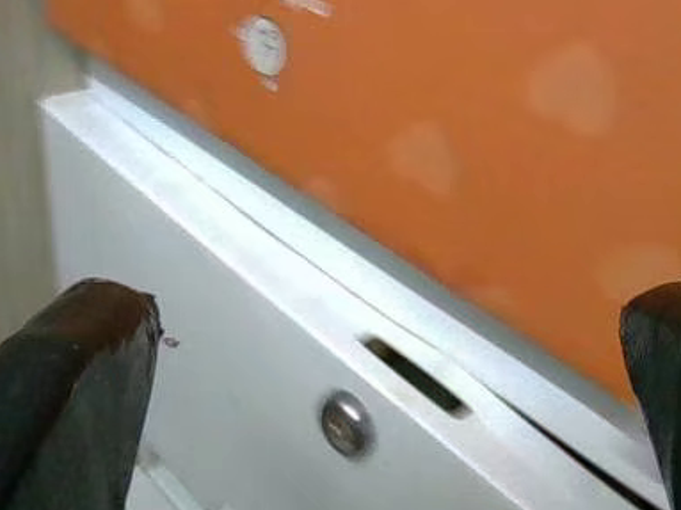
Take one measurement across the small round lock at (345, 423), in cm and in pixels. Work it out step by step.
Real size ≈ 2.0 cm
Edge pixels: (322, 401), (370, 448)
Apparent size = sqrt((370 - 322)^2 + (448 - 401)^2) = 67 px
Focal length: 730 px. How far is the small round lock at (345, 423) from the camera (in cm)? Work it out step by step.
Distance from the camera = focal length * real size / apparent size = 730 * 2.0 / 67 = 21.8 cm
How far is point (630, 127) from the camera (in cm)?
13.9
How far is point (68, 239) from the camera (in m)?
0.322
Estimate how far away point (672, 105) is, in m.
0.132
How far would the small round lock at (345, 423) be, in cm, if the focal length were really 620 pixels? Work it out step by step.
Distance from the camera = focal length * real size / apparent size = 620 * 2.0 / 67 = 18.5 cm
